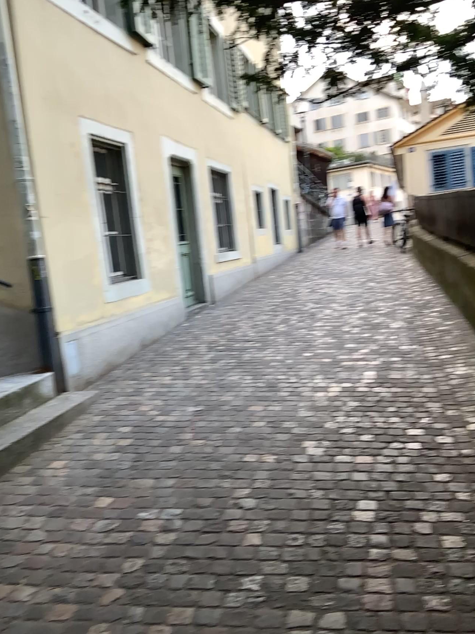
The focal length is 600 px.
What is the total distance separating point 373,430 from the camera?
3.70m

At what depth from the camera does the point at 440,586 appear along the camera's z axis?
224cm

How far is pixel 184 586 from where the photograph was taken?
7.80 feet

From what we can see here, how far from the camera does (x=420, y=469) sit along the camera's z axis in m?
3.15

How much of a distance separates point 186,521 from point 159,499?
28 centimetres

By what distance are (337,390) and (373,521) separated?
1807 mm

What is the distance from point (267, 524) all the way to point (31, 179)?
3244 millimetres

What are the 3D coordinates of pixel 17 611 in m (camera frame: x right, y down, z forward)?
(-0.84, 1.12, 2.32)

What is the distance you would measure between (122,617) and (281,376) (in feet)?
9.48

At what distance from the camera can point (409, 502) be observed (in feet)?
9.32

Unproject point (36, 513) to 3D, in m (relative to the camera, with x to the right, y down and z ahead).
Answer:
(-1.01, 0.99, 3.05)

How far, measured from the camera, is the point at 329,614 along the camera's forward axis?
2.15 metres

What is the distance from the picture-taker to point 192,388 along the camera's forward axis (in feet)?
15.9

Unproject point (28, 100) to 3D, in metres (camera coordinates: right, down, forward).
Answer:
(-1.67, -1.72, 4.72)

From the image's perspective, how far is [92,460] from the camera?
360 centimetres

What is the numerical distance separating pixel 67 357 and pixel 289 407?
1.91 meters

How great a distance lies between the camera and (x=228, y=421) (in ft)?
13.3

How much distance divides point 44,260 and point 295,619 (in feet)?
11.4
